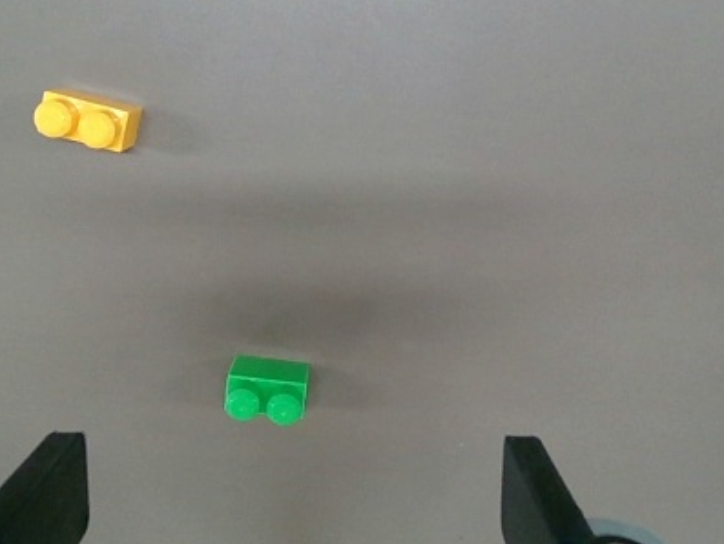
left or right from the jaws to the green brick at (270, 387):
Left.
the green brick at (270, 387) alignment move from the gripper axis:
4.7 centimetres left / 12.9 centimetres down.
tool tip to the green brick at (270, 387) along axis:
37.7 centimetres.
